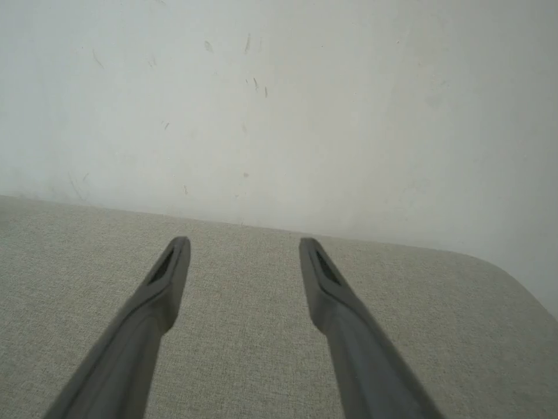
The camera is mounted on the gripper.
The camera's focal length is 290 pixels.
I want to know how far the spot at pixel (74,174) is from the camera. ~57.2 cm
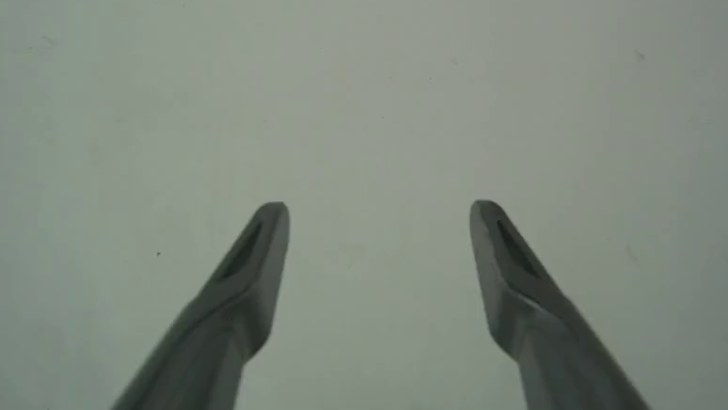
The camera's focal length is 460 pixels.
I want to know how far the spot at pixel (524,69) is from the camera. ~48.6 cm
